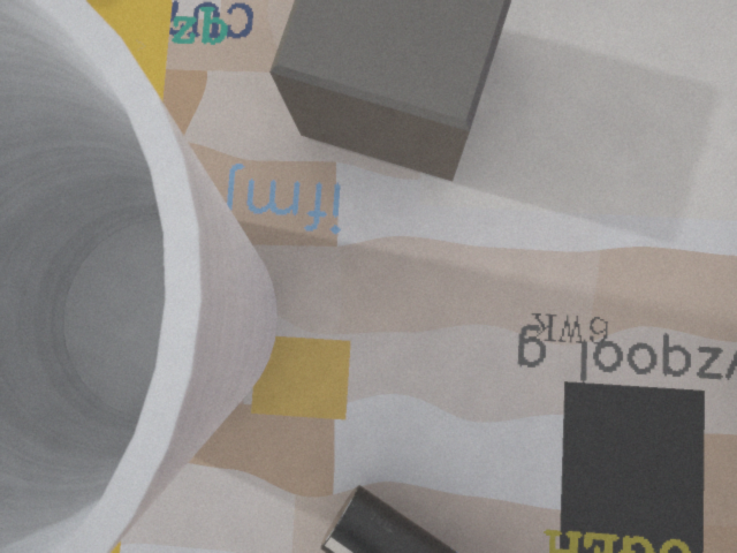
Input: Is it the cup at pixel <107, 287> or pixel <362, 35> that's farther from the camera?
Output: The cup at pixel <107, 287>
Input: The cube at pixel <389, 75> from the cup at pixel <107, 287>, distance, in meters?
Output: 0.077 m
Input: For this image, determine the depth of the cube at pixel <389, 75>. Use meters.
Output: 0.101 m
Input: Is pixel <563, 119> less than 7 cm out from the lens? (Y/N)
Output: N
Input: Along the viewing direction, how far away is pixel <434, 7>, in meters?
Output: 0.102 m
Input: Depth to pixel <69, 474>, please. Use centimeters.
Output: 9.7 cm
